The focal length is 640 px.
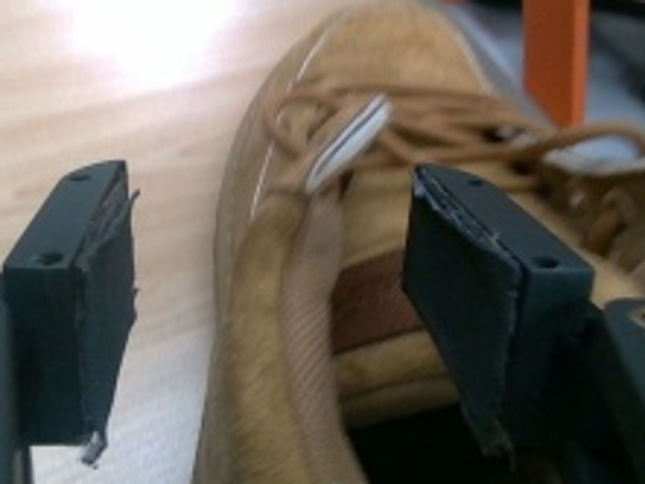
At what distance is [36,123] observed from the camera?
10.95 inches

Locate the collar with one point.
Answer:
(299, 310)

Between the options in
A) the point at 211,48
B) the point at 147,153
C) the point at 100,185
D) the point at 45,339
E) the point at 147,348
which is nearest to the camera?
the point at 45,339

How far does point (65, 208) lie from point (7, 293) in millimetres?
18

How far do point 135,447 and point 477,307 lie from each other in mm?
163

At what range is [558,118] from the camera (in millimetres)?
316

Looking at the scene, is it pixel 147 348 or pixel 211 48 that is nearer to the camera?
pixel 147 348

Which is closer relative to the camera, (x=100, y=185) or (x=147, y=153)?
(x=100, y=185)

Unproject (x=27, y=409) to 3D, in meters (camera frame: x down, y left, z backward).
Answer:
(0.022, 0.039, -0.079)

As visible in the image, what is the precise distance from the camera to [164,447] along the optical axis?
0.217 m

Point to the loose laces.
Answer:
(427, 121)

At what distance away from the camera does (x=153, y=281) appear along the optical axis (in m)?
0.250

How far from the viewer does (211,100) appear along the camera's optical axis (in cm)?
30.5

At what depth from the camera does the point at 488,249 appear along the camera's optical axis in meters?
0.088

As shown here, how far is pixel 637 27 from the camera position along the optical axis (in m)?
0.353

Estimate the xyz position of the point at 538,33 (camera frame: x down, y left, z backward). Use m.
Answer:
(-0.098, -0.099, -0.310)

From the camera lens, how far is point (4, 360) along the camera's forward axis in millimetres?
64

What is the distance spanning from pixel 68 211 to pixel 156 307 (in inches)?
6.37
